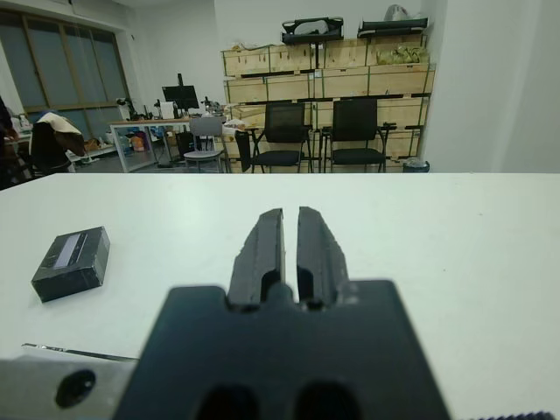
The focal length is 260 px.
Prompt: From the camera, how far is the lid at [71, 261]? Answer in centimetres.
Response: Approximately 27.2 cm.

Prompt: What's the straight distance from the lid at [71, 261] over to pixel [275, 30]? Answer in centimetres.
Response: Approximately 408.4 cm.

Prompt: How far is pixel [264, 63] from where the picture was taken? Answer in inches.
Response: Approximately 130.0 in.

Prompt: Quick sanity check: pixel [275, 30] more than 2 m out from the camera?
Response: Yes.

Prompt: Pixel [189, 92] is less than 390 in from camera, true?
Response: Yes.

